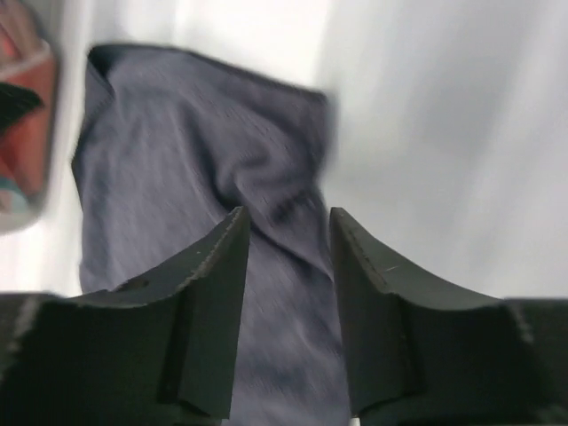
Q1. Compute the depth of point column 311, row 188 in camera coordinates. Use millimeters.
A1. The camera is 194 millimeters from point column 311, row 188.

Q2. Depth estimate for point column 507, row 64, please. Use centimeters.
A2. Point column 507, row 64 sits about 14.8 centimeters away.

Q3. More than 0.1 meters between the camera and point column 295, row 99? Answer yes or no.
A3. Yes.

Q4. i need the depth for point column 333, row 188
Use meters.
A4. The camera is 0.191 meters from point column 333, row 188.

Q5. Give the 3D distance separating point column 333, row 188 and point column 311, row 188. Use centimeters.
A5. Estimated: 1.2 centimeters.

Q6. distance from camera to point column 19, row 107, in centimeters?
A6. The depth is 21.0 centimeters.

